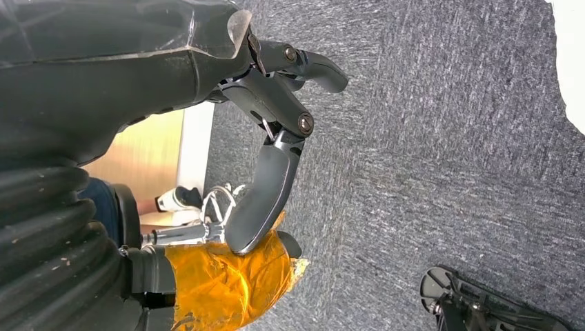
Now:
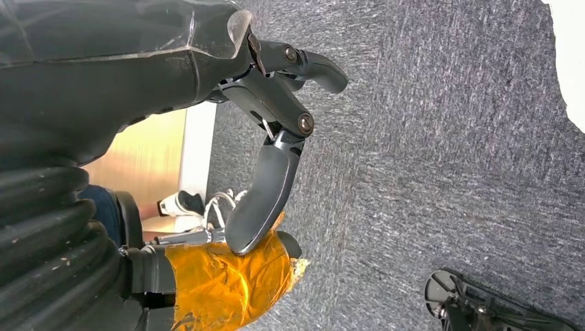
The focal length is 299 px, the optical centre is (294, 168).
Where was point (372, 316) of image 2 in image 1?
[367, 311]
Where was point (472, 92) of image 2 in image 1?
[471, 90]
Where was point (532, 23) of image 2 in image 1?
[533, 22]
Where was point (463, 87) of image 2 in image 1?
[463, 85]
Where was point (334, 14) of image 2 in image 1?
[335, 9]
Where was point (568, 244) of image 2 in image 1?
[562, 243]
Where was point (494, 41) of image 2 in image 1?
[495, 39]
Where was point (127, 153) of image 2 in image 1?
[125, 144]
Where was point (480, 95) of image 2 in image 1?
[480, 93]
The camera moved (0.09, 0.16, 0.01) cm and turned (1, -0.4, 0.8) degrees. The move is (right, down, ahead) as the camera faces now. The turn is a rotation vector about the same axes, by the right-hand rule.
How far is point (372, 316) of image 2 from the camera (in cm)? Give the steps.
In image 1: (367, 311)
Lens distortion: small
With the camera's turn undone = (367, 311) rotated by (-1, 0.4, -0.8) degrees = (372, 317)
Shift in y = 317 - 316 = 1 px, too small to triangulate
Depth by eye: about 68.1 cm
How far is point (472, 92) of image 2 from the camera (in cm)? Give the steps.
In image 1: (471, 90)
Lens distortion: small
With the camera's turn undone = (471, 90) rotated by (-1, 0.4, -0.8) degrees = (472, 93)
Shift in y = 93 - 92 = 1 px, too small to triangulate
Depth by eye: about 53.0 cm
